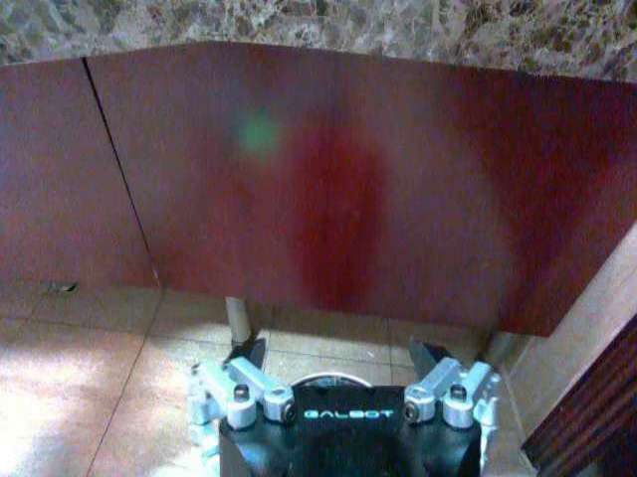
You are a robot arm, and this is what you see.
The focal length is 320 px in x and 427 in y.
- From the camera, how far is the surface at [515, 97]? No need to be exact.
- 16in
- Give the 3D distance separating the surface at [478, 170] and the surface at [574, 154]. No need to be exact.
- 5in
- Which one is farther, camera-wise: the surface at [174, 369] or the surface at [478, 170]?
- the surface at [174, 369]
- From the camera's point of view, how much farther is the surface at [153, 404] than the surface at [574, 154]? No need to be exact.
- 10in
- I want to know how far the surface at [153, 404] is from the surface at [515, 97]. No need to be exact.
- 30in
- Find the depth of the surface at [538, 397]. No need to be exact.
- 27in
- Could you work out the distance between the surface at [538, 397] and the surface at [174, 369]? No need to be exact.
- 31in
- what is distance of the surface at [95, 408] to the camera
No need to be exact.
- 27in
